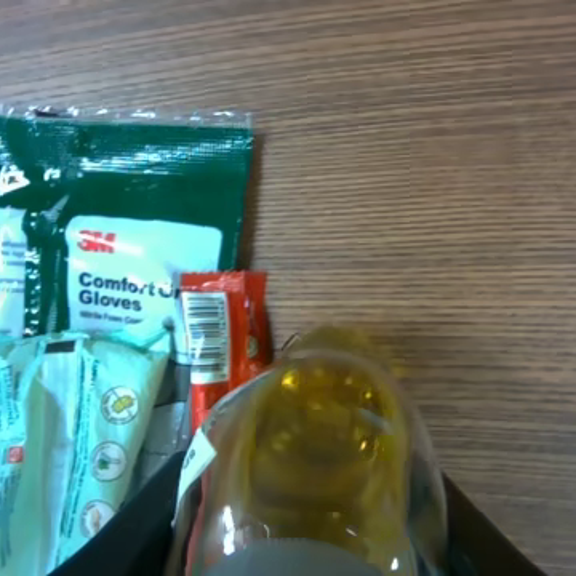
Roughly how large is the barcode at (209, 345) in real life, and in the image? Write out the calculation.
True size ≈ 3.2 cm
Opposite edges: (203, 292), (213, 381)
Size in the image = √((213 - 203)² + (381 - 292)²) = 90 px
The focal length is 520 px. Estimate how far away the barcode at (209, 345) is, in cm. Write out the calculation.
Depth = focal length × true size / size in the image = 520 × 3.2 / 90 = 18.5 cm
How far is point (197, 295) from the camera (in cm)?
18.9
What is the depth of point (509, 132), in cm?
18.7
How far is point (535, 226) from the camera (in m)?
0.186
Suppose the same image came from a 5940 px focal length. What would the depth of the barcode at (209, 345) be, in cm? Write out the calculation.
Depth = focal length × true size / size in the image = 5940 × 3.2 / 90 = 211.2 cm
